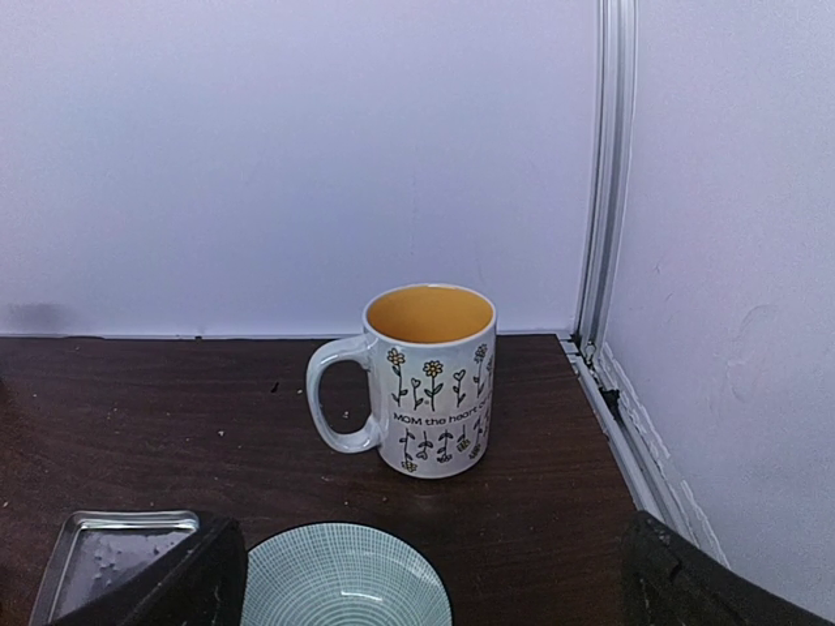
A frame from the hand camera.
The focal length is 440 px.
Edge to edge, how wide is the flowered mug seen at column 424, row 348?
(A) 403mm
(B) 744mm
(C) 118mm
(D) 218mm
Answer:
(C) 118mm
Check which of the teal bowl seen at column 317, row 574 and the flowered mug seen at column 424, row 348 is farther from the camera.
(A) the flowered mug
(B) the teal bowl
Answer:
(A) the flowered mug
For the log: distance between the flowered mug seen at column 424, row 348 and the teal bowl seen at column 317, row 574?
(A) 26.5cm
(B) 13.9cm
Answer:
(B) 13.9cm
